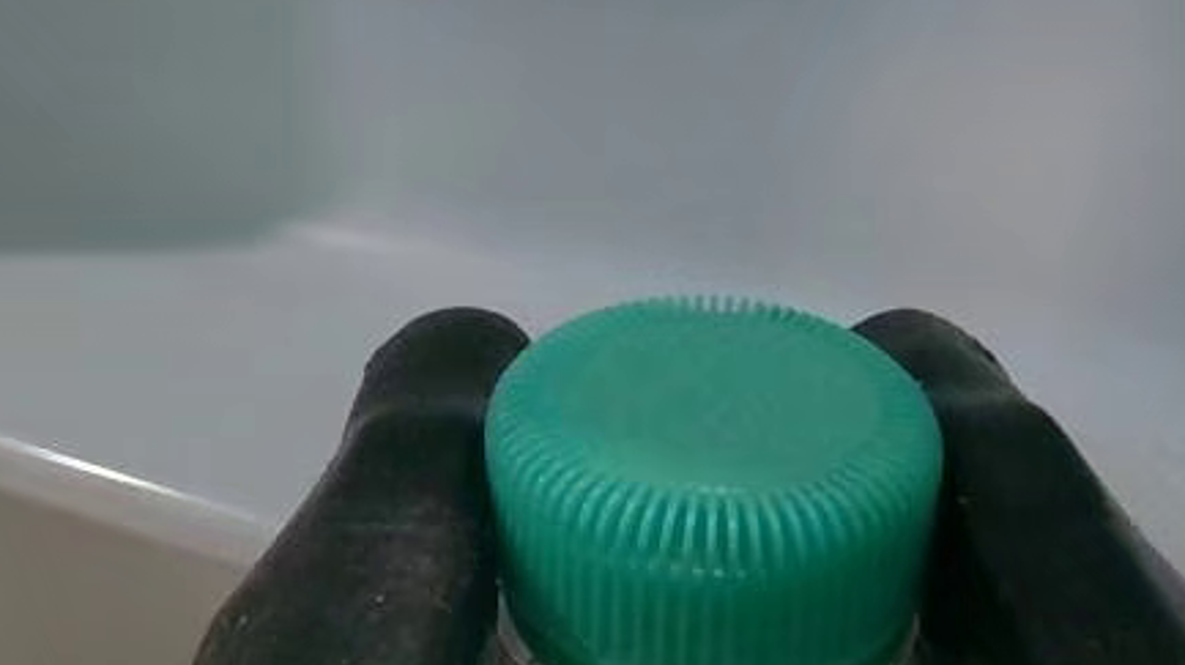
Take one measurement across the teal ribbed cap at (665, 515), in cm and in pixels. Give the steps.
Actual size ~ 2.6 cm
Endpoints: (499, 515), (931, 515)
Size in the image = 931 - 499 = 432 px
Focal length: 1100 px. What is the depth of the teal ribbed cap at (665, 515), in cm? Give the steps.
Depth = focal length * actual size / size in the image = 1100 * 2.6 / 432 = 6.6 cm
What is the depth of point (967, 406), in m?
0.075
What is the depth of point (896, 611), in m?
0.068
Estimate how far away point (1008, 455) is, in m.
0.070
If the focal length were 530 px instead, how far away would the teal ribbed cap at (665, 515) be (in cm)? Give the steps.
Depth = focal length * actual size / size in the image = 530 * 2.6 / 432 = 3.2 cm
